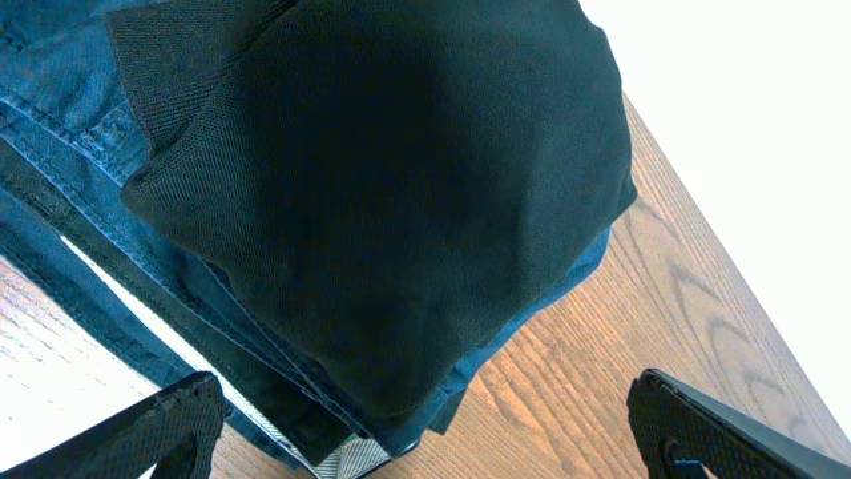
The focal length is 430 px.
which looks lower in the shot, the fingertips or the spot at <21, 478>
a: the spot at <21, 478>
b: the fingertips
a

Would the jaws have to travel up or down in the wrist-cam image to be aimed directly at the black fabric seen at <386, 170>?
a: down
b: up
b

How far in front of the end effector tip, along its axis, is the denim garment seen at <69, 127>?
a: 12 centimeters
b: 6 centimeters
b

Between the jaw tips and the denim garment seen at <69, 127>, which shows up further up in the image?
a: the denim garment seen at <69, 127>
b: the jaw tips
a

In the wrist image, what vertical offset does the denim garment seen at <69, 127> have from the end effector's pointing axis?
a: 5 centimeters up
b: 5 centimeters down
a

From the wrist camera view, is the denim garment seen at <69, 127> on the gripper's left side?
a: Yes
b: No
a

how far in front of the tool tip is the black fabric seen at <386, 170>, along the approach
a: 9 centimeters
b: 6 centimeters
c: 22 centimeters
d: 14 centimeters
a

